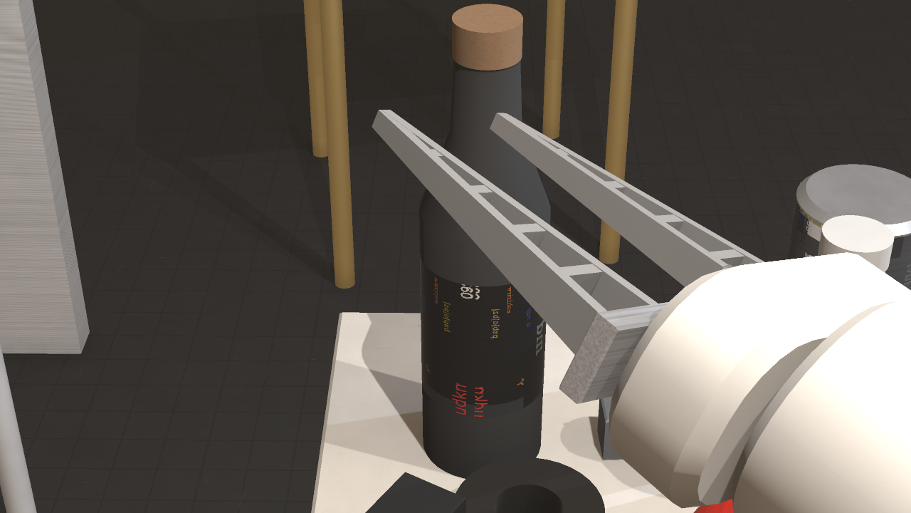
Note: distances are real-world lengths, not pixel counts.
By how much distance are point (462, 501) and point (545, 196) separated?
14.1cm

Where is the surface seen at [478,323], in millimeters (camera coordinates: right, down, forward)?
(11, 30, 650)

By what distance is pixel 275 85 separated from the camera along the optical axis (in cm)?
252.4

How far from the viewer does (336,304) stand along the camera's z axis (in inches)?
77.07

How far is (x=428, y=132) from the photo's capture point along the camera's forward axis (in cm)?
237.7

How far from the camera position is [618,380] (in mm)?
283

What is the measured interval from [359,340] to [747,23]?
2.100 meters

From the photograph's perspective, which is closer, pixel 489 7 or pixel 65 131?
pixel 489 7

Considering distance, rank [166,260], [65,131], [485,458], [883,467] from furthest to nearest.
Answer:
[65,131] > [166,260] > [485,458] > [883,467]

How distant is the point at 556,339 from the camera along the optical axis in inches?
31.47

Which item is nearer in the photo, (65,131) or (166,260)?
(166,260)

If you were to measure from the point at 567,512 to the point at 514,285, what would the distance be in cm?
37.2

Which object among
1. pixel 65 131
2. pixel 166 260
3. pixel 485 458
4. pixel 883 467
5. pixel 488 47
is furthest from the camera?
pixel 65 131

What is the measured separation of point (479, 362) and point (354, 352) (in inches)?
5.67

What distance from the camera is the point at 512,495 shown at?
673 mm

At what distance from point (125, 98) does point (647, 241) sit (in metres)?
2.236

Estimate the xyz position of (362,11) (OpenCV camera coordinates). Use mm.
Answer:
(-182, -480, 2797)

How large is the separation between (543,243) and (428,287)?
34.4 cm

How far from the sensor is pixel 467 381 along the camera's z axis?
66.9 cm

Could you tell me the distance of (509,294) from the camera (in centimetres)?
64.4

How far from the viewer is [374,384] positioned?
766 mm

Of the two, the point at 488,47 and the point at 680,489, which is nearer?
the point at 680,489

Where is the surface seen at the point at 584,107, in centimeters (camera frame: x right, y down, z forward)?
(22.2, -25.6, 245.2)
